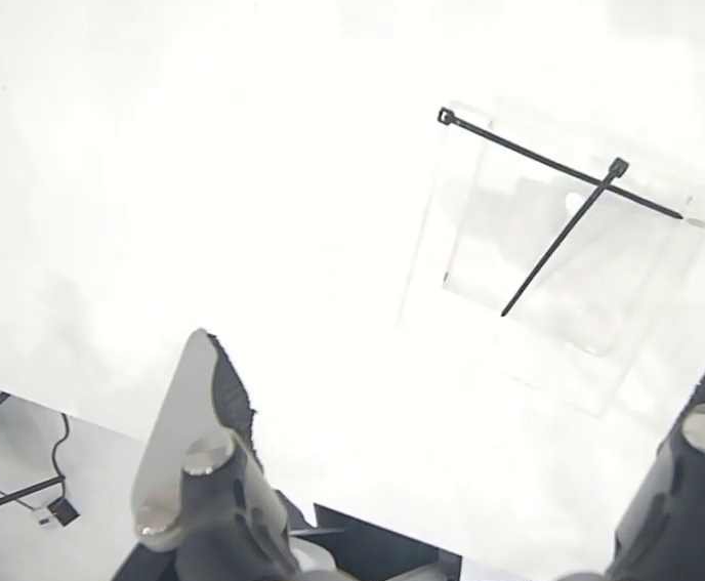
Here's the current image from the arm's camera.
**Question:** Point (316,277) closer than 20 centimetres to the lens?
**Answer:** No

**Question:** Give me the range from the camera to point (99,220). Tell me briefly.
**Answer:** The depth is 35.4 centimetres.

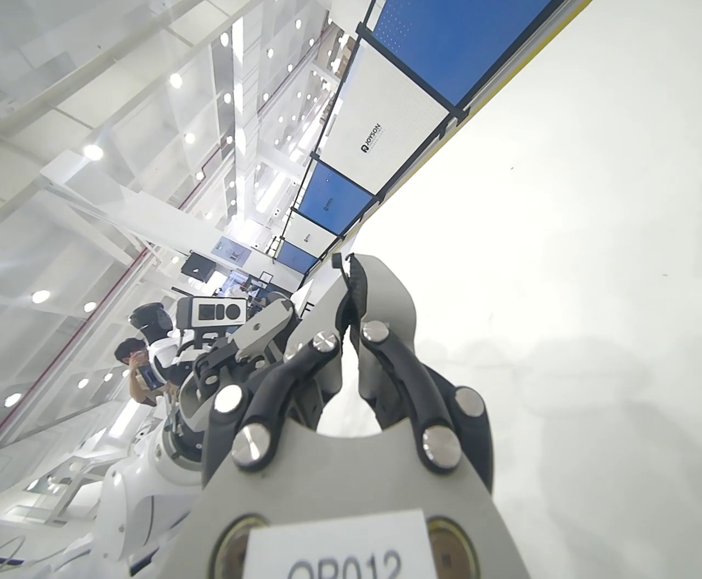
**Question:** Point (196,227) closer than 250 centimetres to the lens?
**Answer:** No

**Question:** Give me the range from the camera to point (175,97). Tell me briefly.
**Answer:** The depth is 489.1 centimetres.

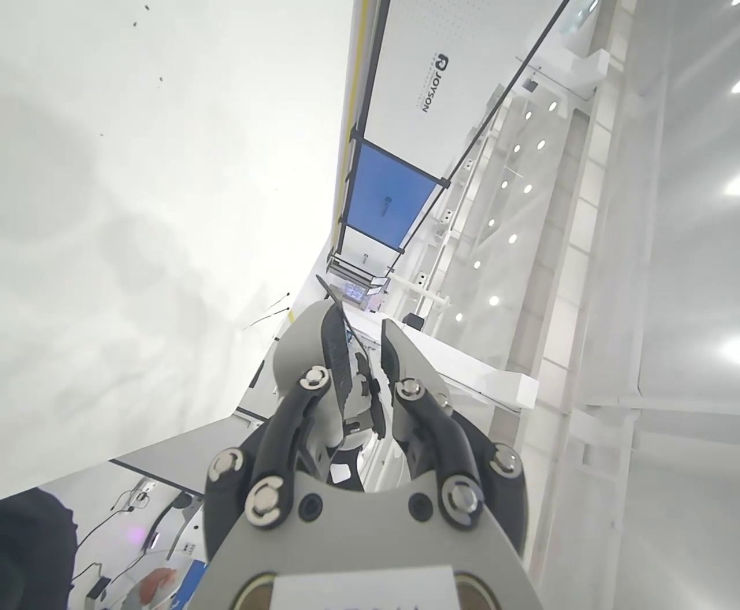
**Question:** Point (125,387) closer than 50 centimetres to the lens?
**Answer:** Yes

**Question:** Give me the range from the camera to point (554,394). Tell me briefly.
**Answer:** The depth is 329.1 centimetres.

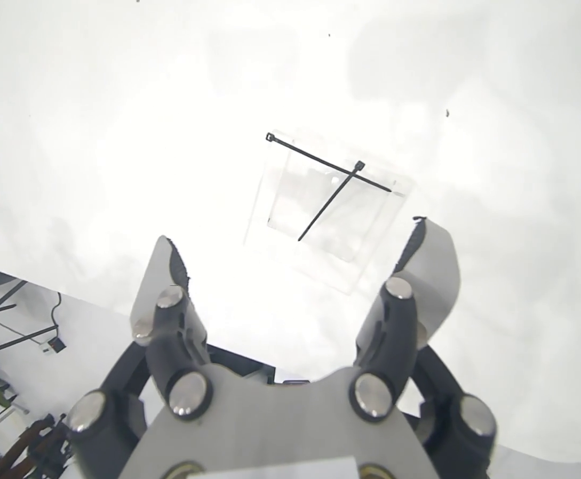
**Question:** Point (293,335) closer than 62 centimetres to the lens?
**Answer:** Yes

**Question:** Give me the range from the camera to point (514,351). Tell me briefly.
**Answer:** The depth is 20.2 centimetres.

